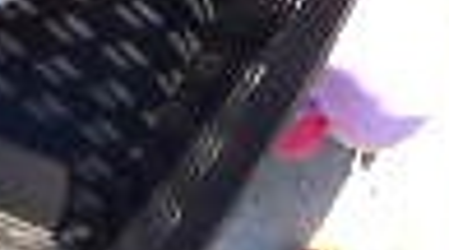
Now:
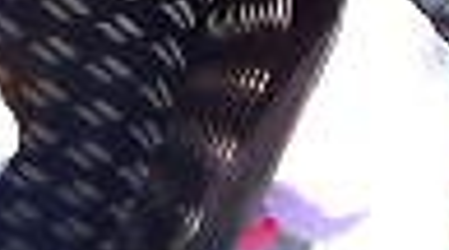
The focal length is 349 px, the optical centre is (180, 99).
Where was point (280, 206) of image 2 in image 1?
[332, 100]
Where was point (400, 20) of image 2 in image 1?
out of view
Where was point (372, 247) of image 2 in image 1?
[408, 183]
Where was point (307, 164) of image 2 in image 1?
[367, 49]
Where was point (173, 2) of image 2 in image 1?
out of view
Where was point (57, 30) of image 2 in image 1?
out of view
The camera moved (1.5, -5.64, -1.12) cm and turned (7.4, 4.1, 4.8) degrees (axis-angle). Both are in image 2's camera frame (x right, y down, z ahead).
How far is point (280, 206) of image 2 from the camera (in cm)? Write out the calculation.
Same point in image 1: (332, 100)
Lens distortion: too large to triangulate
Depth by eye ≈ 23.7 cm
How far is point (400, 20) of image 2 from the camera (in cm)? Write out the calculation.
Same point in image 1: out of view, so can't triangulate
Depth by eye ≈ 34.6 cm
